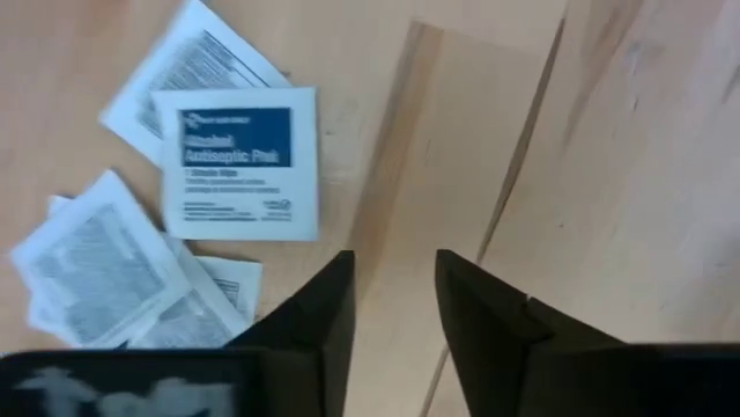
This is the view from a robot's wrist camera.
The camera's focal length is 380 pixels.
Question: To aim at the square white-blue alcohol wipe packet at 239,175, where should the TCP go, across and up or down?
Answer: 53mm left and 23mm up should do it.

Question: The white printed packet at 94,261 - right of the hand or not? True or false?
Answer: false

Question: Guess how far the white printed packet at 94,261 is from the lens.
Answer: Estimated at 128mm.

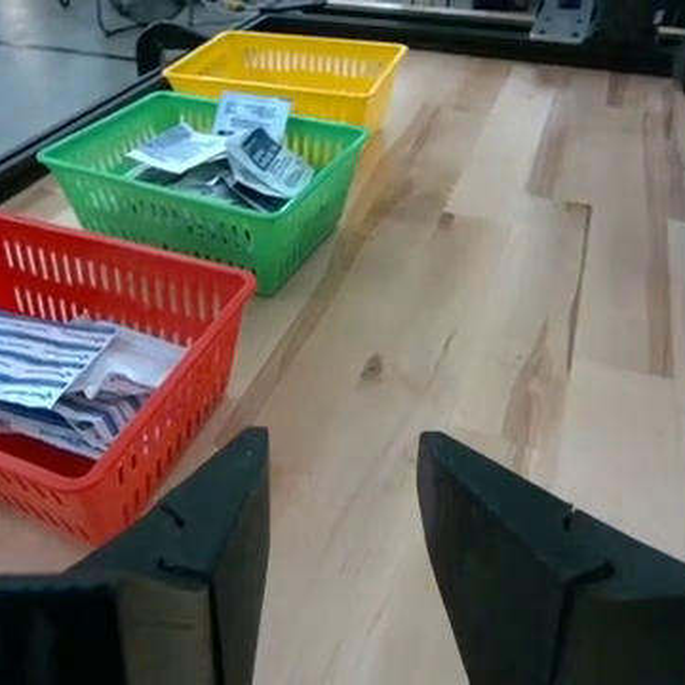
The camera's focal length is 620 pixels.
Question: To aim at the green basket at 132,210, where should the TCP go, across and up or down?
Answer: 97mm left and 12mm up should do it.

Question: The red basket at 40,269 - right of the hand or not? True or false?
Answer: false

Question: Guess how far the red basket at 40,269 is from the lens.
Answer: Estimated at 287mm.

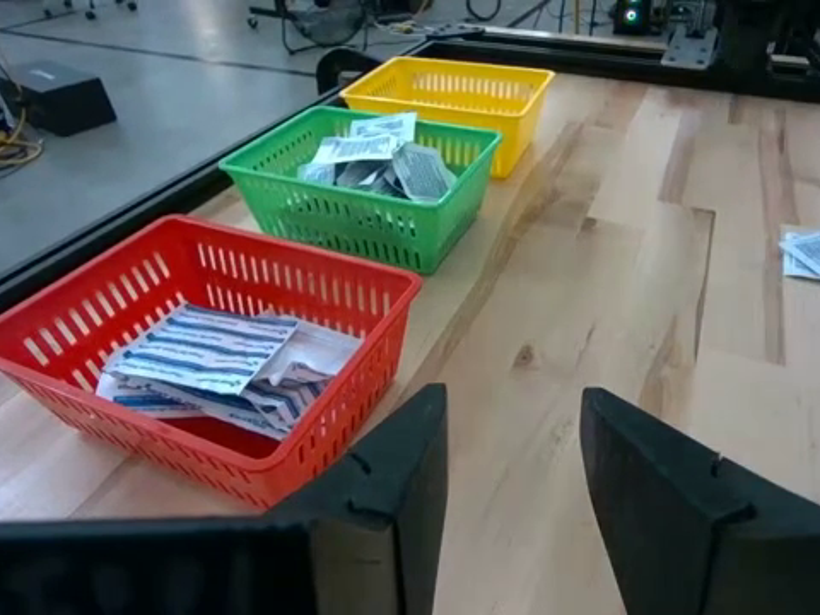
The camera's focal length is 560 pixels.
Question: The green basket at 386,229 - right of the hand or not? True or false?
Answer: false

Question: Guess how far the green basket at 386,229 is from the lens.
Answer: Estimated at 323mm.

